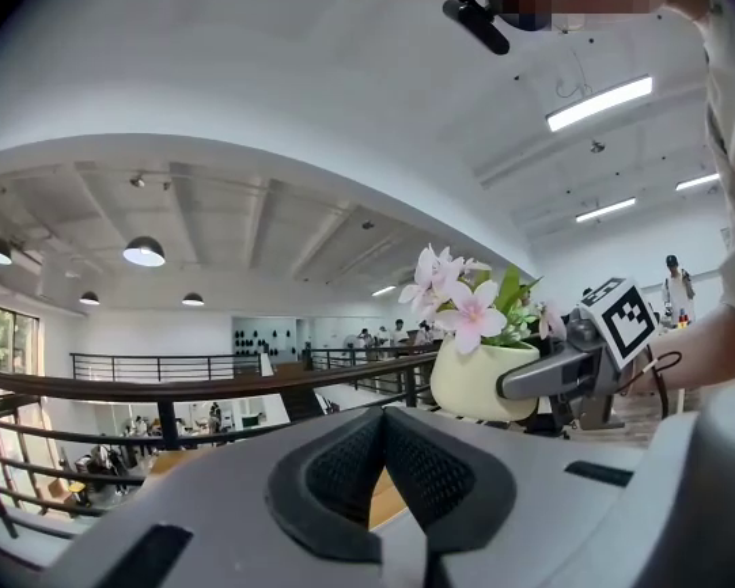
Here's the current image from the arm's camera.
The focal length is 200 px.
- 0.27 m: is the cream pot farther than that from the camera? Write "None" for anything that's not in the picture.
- no
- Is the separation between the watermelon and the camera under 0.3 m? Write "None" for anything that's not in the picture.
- None
